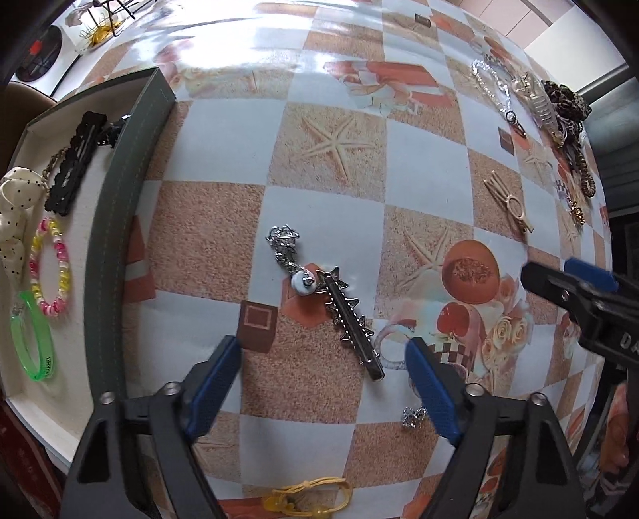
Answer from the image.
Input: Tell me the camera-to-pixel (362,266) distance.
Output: Maybe 13 cm.
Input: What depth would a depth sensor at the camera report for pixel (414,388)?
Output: Looks like 13 cm.
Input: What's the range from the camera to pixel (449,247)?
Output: Depth: 14 cm.
